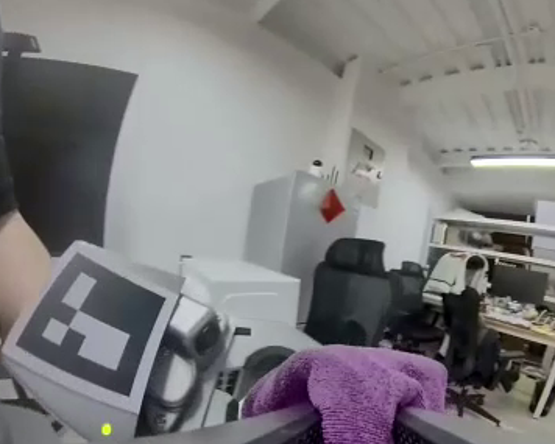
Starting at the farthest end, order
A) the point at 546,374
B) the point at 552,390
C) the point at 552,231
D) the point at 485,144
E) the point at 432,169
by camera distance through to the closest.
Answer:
the point at 432,169, the point at 485,144, the point at 552,231, the point at 546,374, the point at 552,390

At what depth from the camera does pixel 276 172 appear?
181.7 cm

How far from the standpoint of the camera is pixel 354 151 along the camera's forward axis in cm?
192.1

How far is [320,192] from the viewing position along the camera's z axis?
1.330m

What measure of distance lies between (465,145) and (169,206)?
3.486 m

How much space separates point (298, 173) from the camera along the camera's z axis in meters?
1.268

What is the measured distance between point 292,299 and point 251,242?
85.2cm

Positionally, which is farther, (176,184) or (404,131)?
(404,131)

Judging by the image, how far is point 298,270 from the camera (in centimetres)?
126.9

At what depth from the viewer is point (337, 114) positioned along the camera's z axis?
2.008 m

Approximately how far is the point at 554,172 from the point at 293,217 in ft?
11.898

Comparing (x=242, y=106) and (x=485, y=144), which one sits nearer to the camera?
(x=242, y=106)

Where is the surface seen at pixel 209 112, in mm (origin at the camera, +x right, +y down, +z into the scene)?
(-454, -695, 1585)

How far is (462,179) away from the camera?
302.8 cm

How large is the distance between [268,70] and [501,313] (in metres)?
2.869

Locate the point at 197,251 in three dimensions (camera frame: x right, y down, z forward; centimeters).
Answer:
(-50.7, 17.1, 154.5)

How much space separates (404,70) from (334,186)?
161.5cm

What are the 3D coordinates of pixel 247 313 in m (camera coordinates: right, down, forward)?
(-0.099, 0.263, 0.682)

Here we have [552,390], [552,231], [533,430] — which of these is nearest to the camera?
[533,430]

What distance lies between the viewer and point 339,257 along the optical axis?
46.05 inches

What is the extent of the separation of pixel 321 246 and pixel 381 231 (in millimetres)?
1121

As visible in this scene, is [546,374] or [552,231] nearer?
[546,374]

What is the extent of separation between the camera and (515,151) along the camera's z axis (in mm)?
2148
